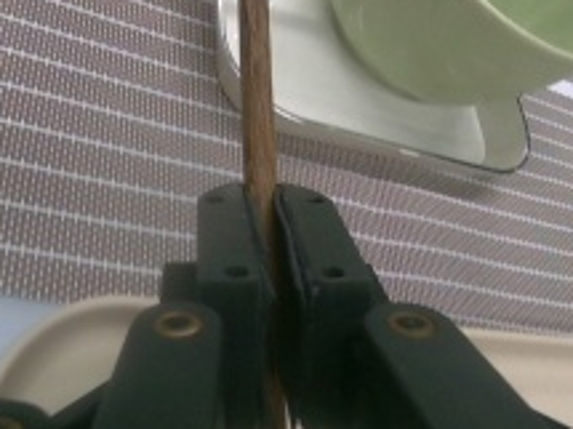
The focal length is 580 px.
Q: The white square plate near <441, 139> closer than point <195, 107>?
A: no
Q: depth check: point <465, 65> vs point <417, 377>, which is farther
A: point <465, 65>
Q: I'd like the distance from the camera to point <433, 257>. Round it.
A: about 23 centimetres
